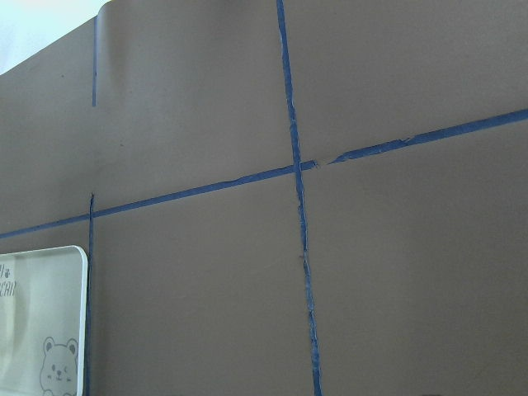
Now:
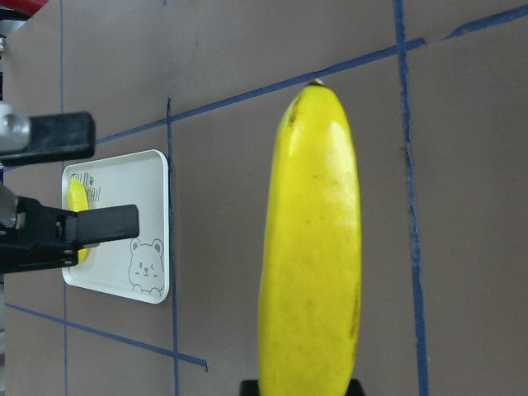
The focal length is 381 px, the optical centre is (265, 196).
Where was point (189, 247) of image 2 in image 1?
[105, 348]
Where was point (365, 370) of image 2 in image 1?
out of view
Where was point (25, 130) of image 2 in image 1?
out of view
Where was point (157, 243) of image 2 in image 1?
[72, 344]
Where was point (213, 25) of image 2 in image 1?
[137, 131]
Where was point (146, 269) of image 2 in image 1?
[59, 372]
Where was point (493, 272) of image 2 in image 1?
[381, 376]
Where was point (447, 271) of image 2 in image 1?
[343, 376]
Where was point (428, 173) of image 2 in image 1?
[323, 281]
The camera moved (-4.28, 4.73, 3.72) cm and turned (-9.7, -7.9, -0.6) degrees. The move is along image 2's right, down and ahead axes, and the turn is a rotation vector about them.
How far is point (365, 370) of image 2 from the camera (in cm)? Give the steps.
Match in image 1: out of view, so can't triangulate
Depth ≈ 42.9 cm
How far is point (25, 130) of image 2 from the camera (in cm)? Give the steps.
Match in image 1: out of view, so can't triangulate
Depth ≈ 17.8 cm
